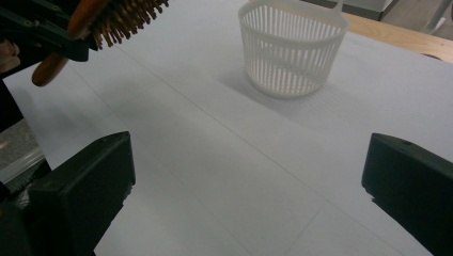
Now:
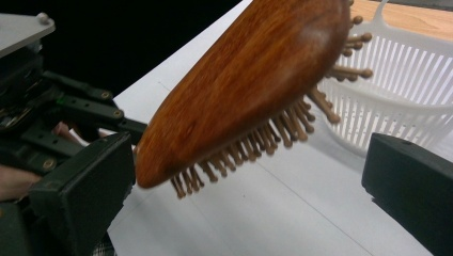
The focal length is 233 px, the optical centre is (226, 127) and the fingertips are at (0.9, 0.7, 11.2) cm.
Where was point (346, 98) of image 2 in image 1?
[261, 43]
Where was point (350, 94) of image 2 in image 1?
[263, 37]
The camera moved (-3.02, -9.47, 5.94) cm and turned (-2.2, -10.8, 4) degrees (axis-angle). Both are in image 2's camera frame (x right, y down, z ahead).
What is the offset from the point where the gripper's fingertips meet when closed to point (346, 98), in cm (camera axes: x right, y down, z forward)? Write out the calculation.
Match in image 1: (261, 43)
Lens distortion: small
Corrected for the turn = (261, 43) rotated by (2.2, 10.8, -4) degrees = (302, 25)
Shift in y = 25 - 98 = -73 px
Pixels from centre = 25 - 127 = -102 px
Depth = (focal length · move down - pixels from centre · move ahead) / shift = (233 · (-9.47) - (-102) · 5.94) / (-73) = (-2206.51 - (-605.88)) / (-73) = -1600.63 / (-73) = 21.9 cm
Right of the camera = (x - centre x) · depth / focal length = (346 - 226) · 21.9 / 233 = 11.3 cm
Down from the camera = (y - centre y) · depth / focal length = (98 - 127) · 21.9 / 233 = -2.7 cm
Offset = (right, down, depth) - fingertips = (11.3, -2.7, 21.9) - (0.9, 0.7, 11.2) = (10.4, -3.4, 10.7) cm
Between the fingers? no
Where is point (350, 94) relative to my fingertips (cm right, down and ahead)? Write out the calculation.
Match in image 1: (263, 37)
Lens distortion: small
Corrected for the turn = (263, 37) rotated by (2.2, 10.8, -4) degrees = (304, 18)
Shift in y = 18 - 94 = -76 px
Pixels from centre = 18 - 127 = -109 px
Depth = (focal length · move down - pixels from centre · move ahead) / shift = (233 · (-9.47) - (-109) · 5.94) / (-76) = (-2206.51 - (-647.46)) / (-76) = -1559.05 / (-76) = 20.5 cm
Right of the camera ≈ 11.1 cm
Down from the camera ≈ -3.0 cm
Offset = (right, down, depth) - fingertips = (11.1, -3.0, 20.5) - (0.9, 0.7, 11.2) = (10.2, -3.7, 9.3) cm
Between the fingers? no
